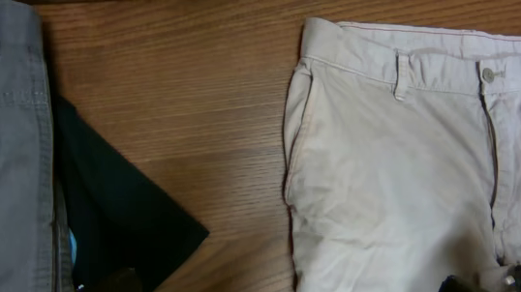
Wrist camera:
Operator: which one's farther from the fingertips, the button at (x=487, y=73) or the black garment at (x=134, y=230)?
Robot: button
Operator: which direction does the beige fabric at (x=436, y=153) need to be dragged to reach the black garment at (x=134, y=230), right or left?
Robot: left
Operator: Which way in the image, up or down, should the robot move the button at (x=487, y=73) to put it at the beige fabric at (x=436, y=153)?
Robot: down
